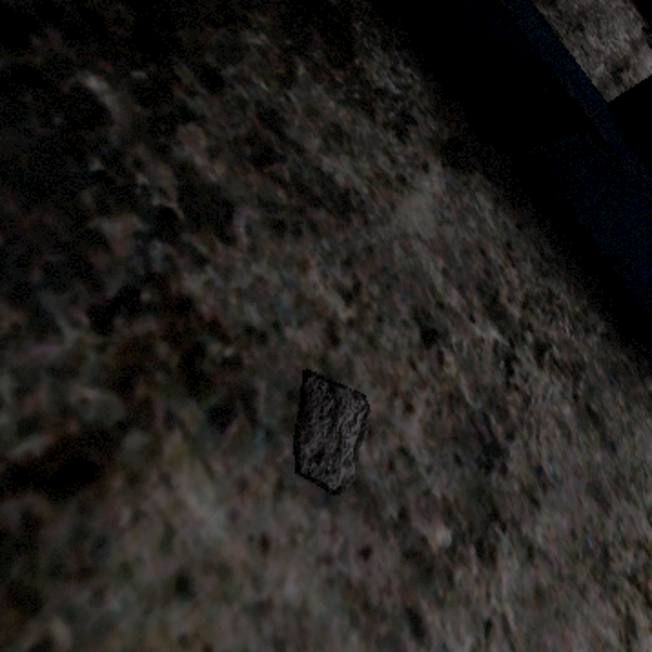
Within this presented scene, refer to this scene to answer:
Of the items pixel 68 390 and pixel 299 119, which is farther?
pixel 299 119

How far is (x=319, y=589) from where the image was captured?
816 millimetres

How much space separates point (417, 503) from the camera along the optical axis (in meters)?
0.98

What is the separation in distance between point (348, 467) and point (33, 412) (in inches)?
17.0

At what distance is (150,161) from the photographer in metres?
0.83

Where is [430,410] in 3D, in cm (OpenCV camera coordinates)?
(18, 14, 107)

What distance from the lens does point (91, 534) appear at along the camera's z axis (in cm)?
65

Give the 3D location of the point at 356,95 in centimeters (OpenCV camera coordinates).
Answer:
(7, -52, 124)

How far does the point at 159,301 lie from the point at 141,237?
94 millimetres

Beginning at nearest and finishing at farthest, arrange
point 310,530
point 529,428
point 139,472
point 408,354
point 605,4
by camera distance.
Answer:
1. point 139,472
2. point 310,530
3. point 408,354
4. point 529,428
5. point 605,4

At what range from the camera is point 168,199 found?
0.84 m

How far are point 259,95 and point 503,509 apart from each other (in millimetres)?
869

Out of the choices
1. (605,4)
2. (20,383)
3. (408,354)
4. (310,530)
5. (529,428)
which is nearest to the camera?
(20,383)

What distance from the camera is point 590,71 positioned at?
2.48m

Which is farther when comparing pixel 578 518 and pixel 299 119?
pixel 578 518

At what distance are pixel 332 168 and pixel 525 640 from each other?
2.83 feet

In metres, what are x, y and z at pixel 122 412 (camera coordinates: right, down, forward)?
(-0.24, 0.10, 0.71)

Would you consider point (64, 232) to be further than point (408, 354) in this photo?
No

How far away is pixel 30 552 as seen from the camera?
0.61 metres

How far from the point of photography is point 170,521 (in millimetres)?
711

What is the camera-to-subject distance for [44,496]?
2.07 feet

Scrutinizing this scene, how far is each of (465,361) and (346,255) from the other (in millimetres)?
330

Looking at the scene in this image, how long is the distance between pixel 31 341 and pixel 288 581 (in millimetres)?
433
